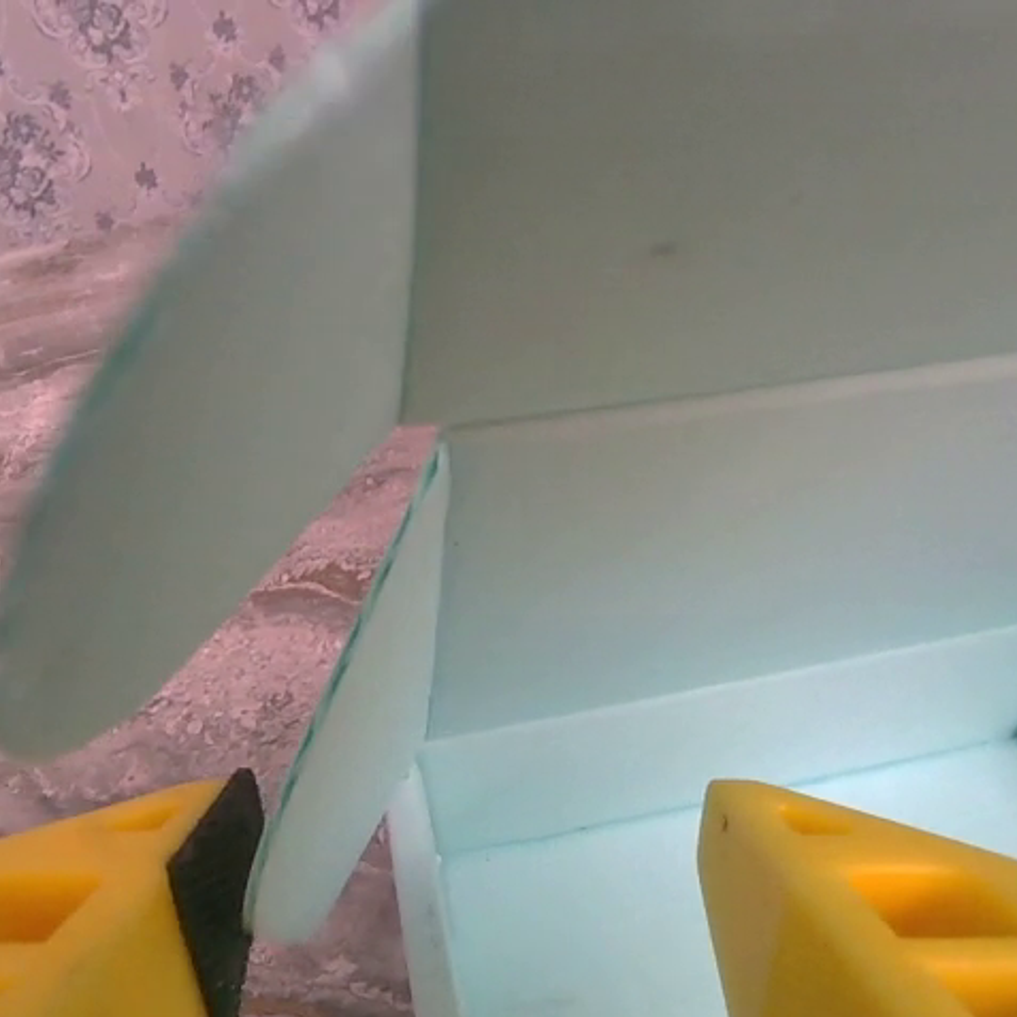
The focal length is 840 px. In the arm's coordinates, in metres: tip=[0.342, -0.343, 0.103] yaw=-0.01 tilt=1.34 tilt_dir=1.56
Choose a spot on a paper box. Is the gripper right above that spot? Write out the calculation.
Paper box: pixel (747, 288)
Where the gripper would land: (474, 827)
Offset right in the picture ≈ 0.021 m
Offset up in the picture ≈ 0.012 m
Picture right, in the arm's axes = (cos(yaw), sin(yaw)) = (cos(-0.01), sin(-0.01)) = (1.000, -0.010)
Picture up, in the arm's axes = (-sin(yaw), cos(yaw)) = (0.010, 1.000)
Move = offset right × picture right + offset up × picture up = 0.021 × (1.000, -0.010) + 0.012 × (0.010, 1.000) = (0.021, 0.012) m
Target = tip + move = (0.342, -0.343) + (0.021, 0.012) = (0.363, -0.331) m
Length of the move = √(0.021² + 0.012²) = 0.024 m
Lined up (within 0.02 m)? 0.024 ≥ 0.02, so no
